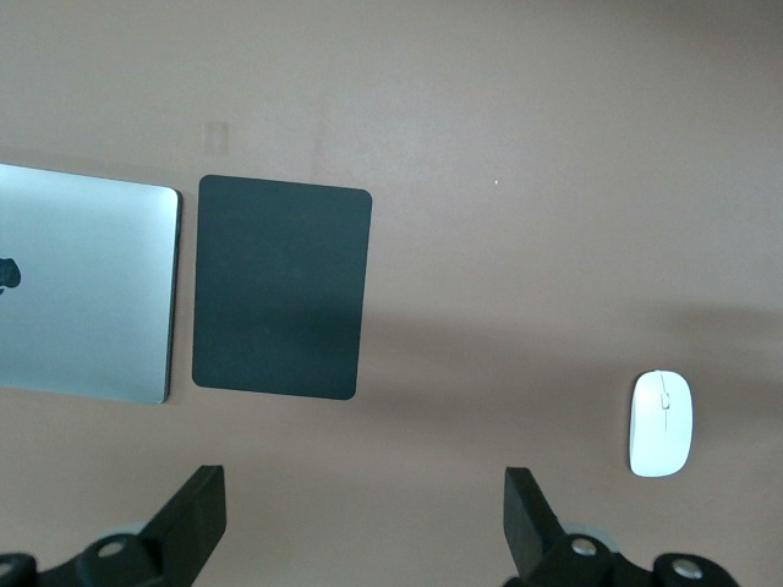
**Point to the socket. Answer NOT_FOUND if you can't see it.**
NOT_FOUND

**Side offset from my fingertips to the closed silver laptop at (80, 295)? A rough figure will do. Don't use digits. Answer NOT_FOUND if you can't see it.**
left by twenty-nine centimetres

